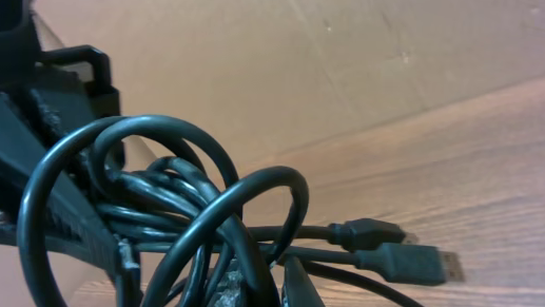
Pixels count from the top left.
The distance from the camera to pixel (64, 37) exceeds that to pixel (458, 72) by 354 millimetres.
The distance from the camera to pixel (257, 49) exceeds that to pixel (520, 83) by 163 millimetres.
The distance from the camera to pixel (225, 123) exceeds that to pixel (428, 30) by 328 millimetres.
Looking through the camera, pixel (376, 51) is about 612 millimetres away.
A straight line from pixel (64, 37) to pixel (428, 30) would be 914 millimetres long.
